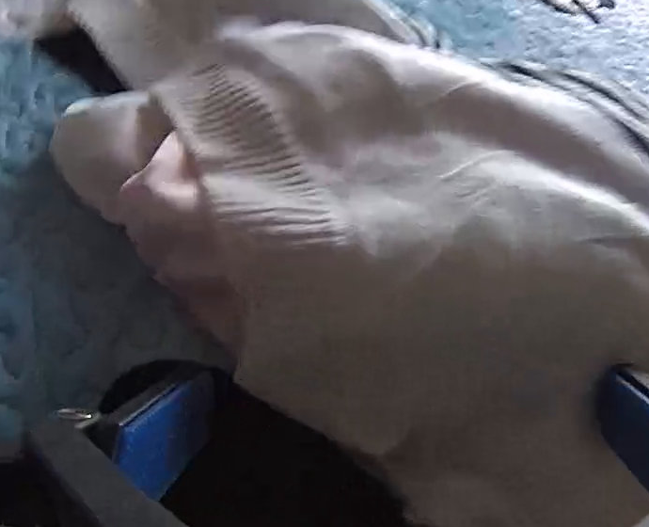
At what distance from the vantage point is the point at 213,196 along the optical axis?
0.433 ft

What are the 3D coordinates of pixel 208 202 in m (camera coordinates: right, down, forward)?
(-0.022, -0.011, 0.132)

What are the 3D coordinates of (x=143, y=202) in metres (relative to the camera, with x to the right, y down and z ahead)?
(-0.036, -0.012, 0.136)

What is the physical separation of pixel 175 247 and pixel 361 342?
4.2cm

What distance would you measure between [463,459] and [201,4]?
144 mm

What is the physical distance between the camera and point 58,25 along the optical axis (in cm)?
20.7

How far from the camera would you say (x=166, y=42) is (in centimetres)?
19.0

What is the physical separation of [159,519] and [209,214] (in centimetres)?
7.1

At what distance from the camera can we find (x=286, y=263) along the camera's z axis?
0.420ft

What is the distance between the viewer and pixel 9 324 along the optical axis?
14.4 centimetres

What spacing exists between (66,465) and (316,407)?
2.43 inches

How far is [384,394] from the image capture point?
131 millimetres

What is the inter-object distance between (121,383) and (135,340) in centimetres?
1.2

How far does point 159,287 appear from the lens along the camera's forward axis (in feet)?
0.548

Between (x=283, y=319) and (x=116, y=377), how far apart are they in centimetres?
4.5

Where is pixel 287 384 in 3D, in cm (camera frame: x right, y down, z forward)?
(-0.7, 2.3, 13.2)

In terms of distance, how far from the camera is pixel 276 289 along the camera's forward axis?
0.423 ft

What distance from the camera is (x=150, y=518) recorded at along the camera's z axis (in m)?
0.071
